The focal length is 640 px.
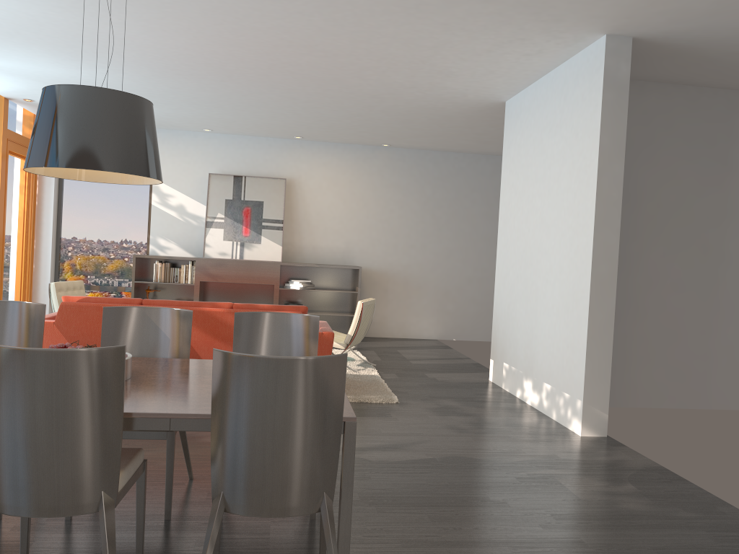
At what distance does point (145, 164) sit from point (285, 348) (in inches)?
55.1

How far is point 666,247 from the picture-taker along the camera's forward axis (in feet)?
20.4

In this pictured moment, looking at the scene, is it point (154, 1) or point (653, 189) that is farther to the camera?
point (653, 189)

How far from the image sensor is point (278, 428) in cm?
218

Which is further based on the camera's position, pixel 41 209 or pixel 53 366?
pixel 41 209

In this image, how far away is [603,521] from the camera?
336cm

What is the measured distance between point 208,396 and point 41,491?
0.69 metres

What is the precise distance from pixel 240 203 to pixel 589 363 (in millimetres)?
6504

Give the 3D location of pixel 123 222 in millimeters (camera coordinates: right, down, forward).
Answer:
(-3881, -770, 10079)

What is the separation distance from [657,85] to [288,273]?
6.04m

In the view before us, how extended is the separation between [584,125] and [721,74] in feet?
5.37

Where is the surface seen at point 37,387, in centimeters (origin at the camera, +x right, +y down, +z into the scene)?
(-106, 37, 205)

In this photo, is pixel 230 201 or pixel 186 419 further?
pixel 230 201

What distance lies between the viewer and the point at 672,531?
10.7 ft

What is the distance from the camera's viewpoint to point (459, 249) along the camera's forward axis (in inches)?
423

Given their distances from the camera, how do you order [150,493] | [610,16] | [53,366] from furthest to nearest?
[610,16], [150,493], [53,366]

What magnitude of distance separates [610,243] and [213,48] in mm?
3884

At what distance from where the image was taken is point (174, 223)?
10115 mm

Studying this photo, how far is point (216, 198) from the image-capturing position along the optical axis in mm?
9989

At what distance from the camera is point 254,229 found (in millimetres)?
10007

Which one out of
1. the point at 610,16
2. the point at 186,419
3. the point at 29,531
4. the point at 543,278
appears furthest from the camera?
the point at 543,278

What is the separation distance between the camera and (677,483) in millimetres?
4024

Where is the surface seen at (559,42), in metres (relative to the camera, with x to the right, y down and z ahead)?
(1.54, -1.86, 5.20)
